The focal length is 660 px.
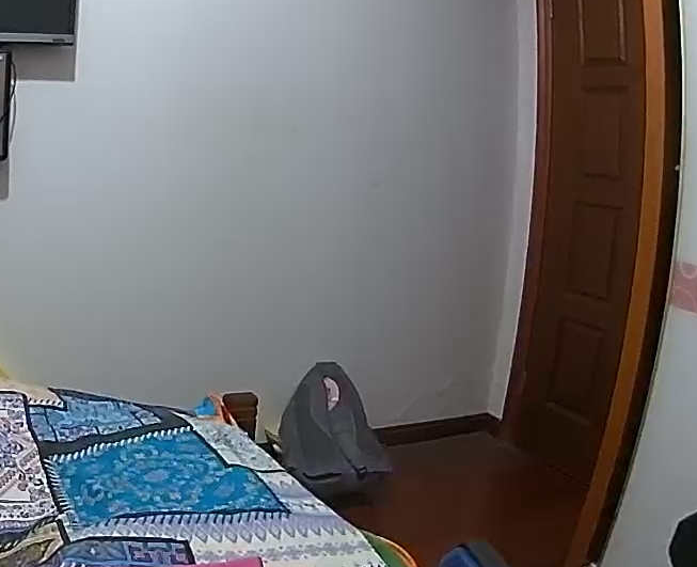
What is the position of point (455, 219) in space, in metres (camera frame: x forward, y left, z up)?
(2.432, -0.404, 0.240)

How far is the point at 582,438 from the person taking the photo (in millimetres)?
2282

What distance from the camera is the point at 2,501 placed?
2.293ft

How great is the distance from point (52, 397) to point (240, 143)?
3.661 feet

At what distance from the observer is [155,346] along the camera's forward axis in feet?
6.09

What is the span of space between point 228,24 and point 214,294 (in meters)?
0.82

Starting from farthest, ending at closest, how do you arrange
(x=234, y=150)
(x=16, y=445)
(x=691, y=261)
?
(x=234, y=150), (x=691, y=261), (x=16, y=445)

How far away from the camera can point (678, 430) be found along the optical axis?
4.417 ft

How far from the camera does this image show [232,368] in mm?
2014

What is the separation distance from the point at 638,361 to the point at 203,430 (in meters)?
1.01

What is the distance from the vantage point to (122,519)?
62.5 cm

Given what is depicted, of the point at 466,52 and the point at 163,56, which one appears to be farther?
the point at 466,52

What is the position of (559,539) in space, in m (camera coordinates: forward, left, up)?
(1.857, -0.694, -0.748)

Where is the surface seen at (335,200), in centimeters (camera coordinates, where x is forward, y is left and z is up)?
(212.3, 3.6, 26.8)

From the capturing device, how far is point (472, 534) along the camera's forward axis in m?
1.85

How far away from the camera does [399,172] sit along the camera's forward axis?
2.25 meters

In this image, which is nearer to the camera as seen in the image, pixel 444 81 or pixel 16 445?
pixel 16 445

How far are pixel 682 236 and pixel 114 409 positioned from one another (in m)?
1.25

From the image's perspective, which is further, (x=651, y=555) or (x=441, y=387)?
(x=441, y=387)

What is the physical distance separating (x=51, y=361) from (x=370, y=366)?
1.11 m

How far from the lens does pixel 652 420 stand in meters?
1.41

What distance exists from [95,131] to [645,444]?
160.8 centimetres

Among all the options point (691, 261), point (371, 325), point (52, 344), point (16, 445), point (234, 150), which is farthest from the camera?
point (371, 325)
